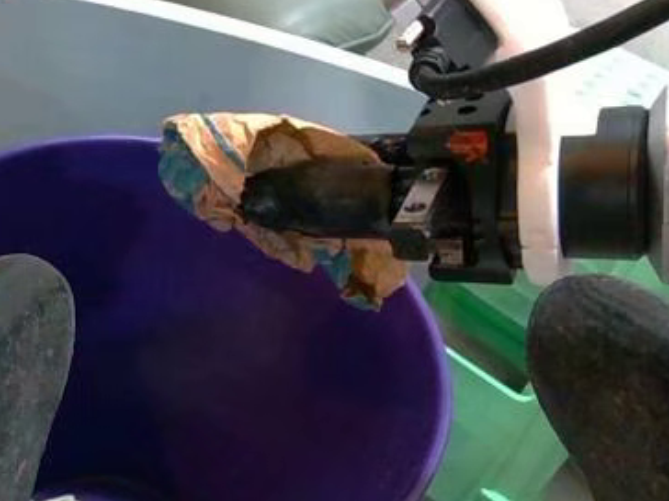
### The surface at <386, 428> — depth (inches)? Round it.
I'd estimate 16 inches.

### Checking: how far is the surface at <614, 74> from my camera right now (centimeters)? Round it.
Depth: 82 centimeters.

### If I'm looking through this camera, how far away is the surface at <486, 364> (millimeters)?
Around 899 millimeters.

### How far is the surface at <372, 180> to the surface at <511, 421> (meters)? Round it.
Around 0.61 meters.

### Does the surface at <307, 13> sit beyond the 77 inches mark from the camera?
No.

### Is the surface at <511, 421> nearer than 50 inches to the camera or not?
Yes.

